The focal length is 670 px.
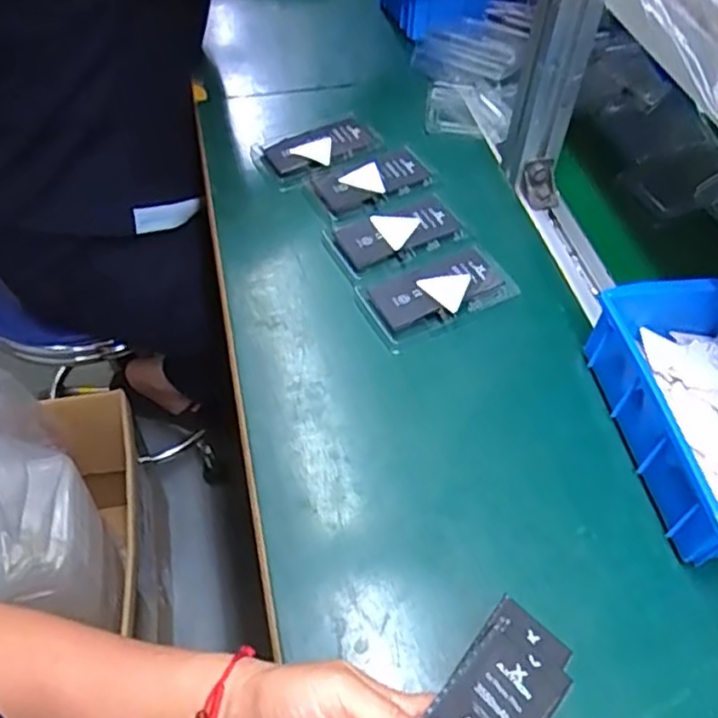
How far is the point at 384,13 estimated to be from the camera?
837mm

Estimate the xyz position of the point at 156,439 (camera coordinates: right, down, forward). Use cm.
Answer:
(-35.9, 14.2, 119.0)

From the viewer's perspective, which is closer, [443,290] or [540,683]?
[540,683]

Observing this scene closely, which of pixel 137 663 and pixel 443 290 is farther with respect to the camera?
pixel 443 290

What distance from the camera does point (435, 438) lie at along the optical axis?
0.493m

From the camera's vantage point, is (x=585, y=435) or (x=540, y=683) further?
(x=585, y=435)

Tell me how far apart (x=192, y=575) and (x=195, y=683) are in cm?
85.1

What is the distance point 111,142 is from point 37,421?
0.412 m

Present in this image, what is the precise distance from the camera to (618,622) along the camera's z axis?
0.419 metres

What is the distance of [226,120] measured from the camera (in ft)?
2.410

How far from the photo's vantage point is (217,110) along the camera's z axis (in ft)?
2.443

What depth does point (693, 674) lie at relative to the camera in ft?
1.305

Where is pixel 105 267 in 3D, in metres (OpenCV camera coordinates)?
(-0.299, -0.108, 0.793)

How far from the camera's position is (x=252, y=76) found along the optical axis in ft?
2.555

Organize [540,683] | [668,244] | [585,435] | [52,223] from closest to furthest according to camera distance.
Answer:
1. [540,683]
2. [585,435]
3. [668,244]
4. [52,223]

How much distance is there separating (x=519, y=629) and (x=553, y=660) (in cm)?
2.6

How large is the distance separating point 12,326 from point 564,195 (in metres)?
0.721

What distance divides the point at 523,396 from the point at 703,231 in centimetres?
28.3

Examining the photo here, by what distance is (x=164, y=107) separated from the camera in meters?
0.738

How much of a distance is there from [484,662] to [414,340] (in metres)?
0.264

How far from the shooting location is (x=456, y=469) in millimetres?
479

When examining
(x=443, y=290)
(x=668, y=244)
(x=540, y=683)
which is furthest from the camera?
(x=668, y=244)

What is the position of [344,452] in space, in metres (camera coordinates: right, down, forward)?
(-0.010, 0.068, 0.488)
